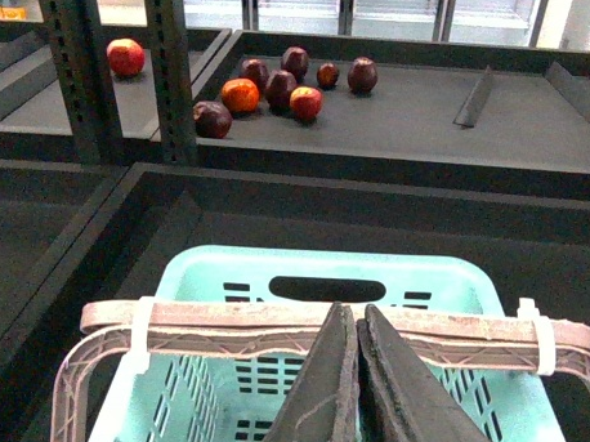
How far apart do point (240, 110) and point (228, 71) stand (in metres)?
0.244

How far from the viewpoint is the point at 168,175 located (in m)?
0.845

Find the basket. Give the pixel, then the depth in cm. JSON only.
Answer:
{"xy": [436, 280], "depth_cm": 46.3}

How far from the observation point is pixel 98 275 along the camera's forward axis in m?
0.699

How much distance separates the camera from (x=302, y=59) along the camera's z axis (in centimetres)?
149.7

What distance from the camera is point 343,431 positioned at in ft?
0.218

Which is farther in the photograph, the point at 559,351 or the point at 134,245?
the point at 134,245

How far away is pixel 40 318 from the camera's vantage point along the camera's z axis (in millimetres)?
574

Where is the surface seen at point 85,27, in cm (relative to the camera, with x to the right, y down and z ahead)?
(-31.7, -29.3, 77.4)

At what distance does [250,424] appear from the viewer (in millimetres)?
540

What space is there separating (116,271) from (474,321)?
587 mm

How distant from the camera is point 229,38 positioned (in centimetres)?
156.1

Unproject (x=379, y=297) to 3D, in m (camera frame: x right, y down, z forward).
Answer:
(0.082, 0.073, 0.498)

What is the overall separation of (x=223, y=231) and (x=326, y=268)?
0.399 meters

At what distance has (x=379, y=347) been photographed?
0.277ft

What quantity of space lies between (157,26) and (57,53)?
0.170m

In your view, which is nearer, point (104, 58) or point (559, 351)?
point (559, 351)

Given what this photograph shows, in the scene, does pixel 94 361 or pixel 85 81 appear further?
pixel 85 81
